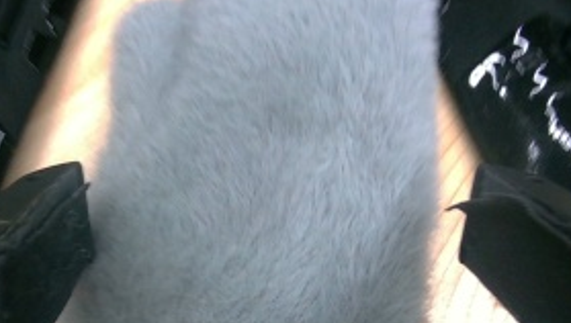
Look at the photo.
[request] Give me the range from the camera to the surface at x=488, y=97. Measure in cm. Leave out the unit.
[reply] 14.7
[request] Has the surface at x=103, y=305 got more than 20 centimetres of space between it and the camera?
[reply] No.
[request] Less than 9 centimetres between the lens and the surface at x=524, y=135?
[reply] No.
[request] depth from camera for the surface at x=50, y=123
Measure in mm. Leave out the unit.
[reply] 138
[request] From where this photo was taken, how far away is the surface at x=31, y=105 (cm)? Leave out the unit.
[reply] 13.3
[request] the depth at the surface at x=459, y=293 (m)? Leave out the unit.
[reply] 0.133
